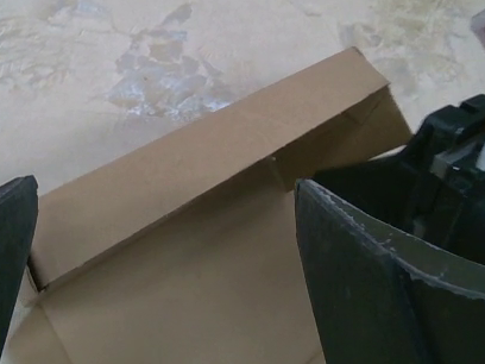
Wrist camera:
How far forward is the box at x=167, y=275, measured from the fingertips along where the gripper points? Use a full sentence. The forward offset of the box at x=167, y=275 from the gripper's fingertips along the gripper's axis is 4.5 centimetres.
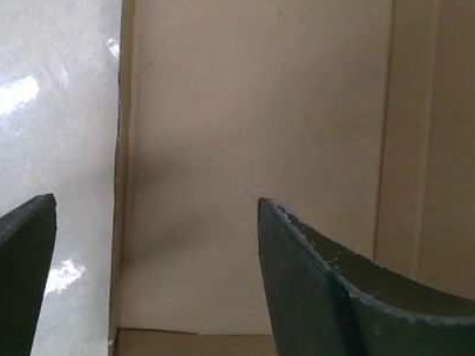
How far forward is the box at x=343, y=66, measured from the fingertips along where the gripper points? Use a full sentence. The forward offset of the box at x=343, y=66 from the gripper's fingertips along the gripper's axis is 9.2 centimetres.
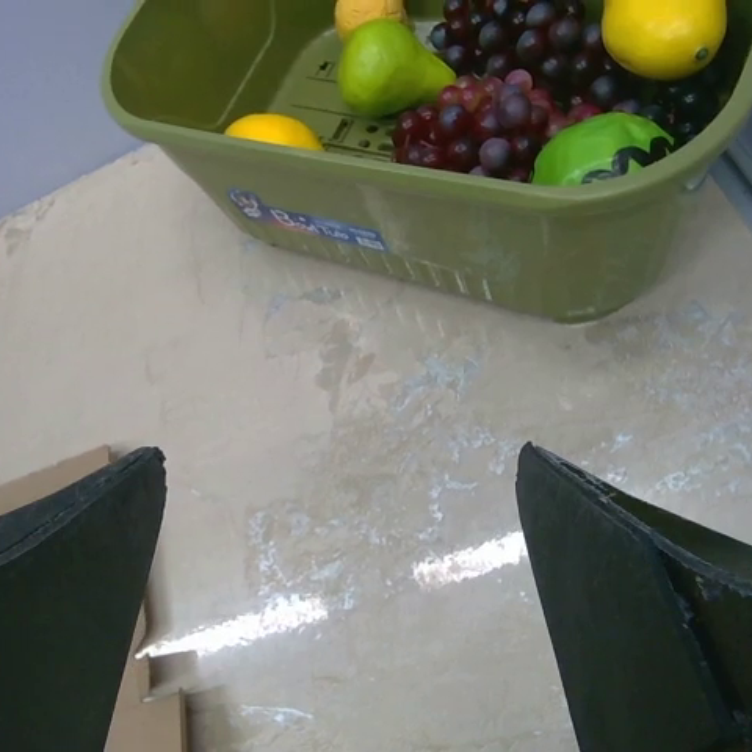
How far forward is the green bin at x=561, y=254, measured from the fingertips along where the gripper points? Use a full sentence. The forward offset of the green bin at x=561, y=254 from the gripper's fingertips along the gripper's axis is 17.0 centimetres.
